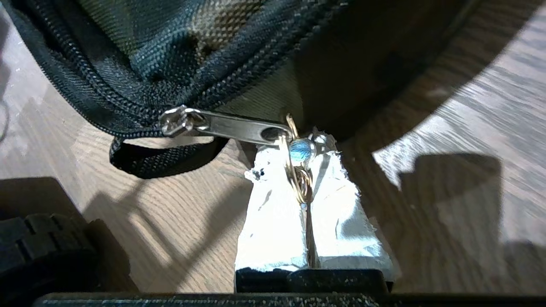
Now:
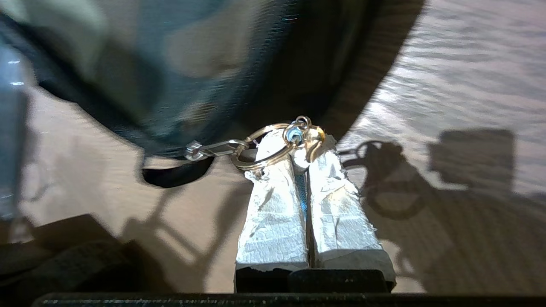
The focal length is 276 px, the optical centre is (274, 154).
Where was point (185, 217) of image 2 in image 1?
[170, 206]
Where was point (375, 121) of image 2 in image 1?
[457, 131]
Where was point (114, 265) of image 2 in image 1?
[68, 250]
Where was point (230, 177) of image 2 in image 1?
[236, 167]
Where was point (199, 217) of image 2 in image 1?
[188, 209]
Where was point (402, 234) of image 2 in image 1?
[461, 288]
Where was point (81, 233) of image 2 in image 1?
[40, 198]
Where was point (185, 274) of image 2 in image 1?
[157, 276]
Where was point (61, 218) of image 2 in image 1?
[19, 175]
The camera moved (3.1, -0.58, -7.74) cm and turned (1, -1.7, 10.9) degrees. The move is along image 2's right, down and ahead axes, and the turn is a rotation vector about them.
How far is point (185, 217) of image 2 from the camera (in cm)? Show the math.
In image 1: (170, 206)
Lens distortion: small
Without the rotation = (170, 206) rotated by (-1, 1.7, -10.9) degrees = (191, 228)
Disparity in y = 228 - 217 = 11 px
Pixels from centre = 228 - 154 = 74 px
Depth = (focal length × move down - pixels from centre × move ahead) / disparity = (276 × (-0.58) - 74 × (-7.74)) / 11 = (-160.08 - (-572.76)) / 11 = 412.68 / 11 = 37.5 cm
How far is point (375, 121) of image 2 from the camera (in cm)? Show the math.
In image 1: (457, 131)
Lens distortion: small
Without the rotation = (457, 131) rotated by (-1, 1.7, -10.9) degrees = (461, 100)
Disparity in x = 461 - 375 = 86 px
Pixels from centre = 461 - 274 = 187 px
Depth = (focal length × move right - pixels from centre × move ahead) / disparity = (276 × 3.1 - 187 × (-7.74)) / 86 = (855.6 - (-1447.38)) / 86 = 2302.98 / 86 = 26.8 cm
